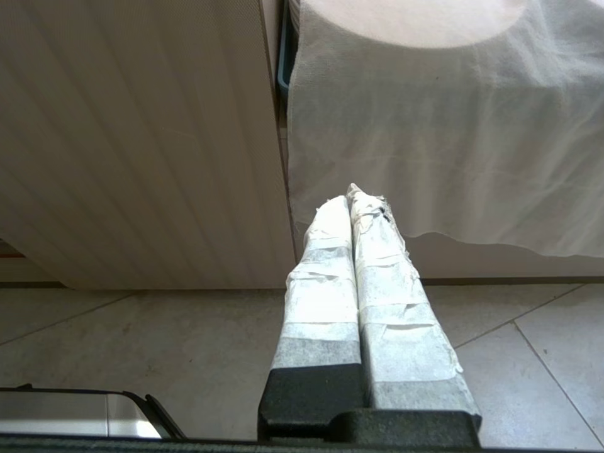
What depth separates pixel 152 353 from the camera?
2.273 feet

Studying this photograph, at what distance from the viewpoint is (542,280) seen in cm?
69.9

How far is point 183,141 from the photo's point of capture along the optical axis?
1.298 feet

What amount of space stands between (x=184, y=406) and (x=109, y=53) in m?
0.54

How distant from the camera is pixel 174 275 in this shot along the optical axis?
2.159 feet

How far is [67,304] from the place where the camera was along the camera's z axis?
75.2cm

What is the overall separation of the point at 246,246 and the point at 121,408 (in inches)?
9.71

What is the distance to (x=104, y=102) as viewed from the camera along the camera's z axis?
356 mm

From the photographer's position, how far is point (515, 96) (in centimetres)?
35.5

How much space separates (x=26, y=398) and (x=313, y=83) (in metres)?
0.42

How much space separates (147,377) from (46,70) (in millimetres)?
513

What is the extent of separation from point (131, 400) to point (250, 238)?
236 millimetres

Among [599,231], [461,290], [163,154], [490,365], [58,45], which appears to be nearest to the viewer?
[58,45]

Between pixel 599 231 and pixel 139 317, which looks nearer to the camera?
pixel 599 231

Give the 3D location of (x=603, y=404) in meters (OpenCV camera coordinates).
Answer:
(0.472, 0.278, 0.601)

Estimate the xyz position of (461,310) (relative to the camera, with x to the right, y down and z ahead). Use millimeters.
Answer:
(280, 148, 696)

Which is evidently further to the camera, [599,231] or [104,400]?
[599,231]

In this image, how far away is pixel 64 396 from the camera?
16.37 inches

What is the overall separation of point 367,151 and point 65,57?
0.902ft

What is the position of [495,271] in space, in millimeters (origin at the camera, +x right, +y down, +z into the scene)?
(322, 75, 657)

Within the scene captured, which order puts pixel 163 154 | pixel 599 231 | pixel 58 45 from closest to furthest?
pixel 58 45, pixel 163 154, pixel 599 231

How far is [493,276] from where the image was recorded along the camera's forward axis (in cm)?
67.3

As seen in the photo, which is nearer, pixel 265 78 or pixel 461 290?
pixel 265 78
